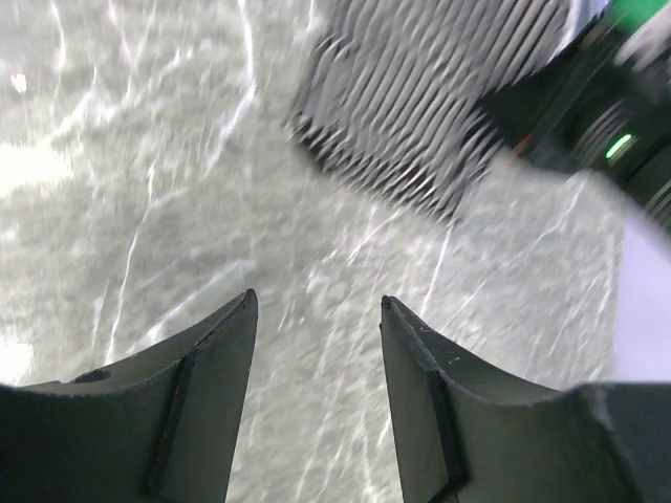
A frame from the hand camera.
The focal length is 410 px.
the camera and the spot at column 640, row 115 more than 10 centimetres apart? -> yes
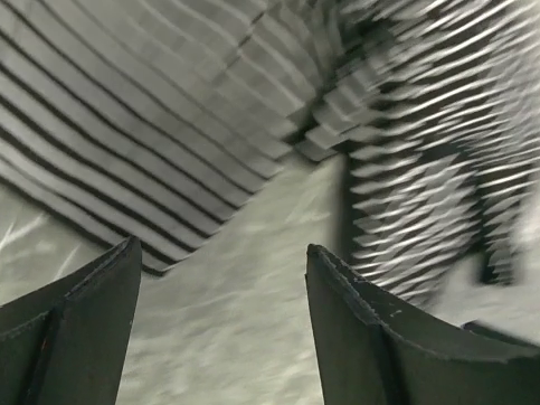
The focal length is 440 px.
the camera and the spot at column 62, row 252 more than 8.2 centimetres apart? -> yes
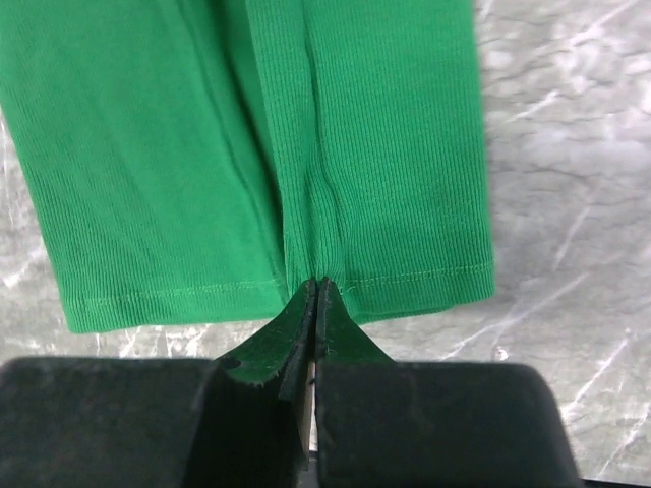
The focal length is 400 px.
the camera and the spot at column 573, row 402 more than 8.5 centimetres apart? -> yes
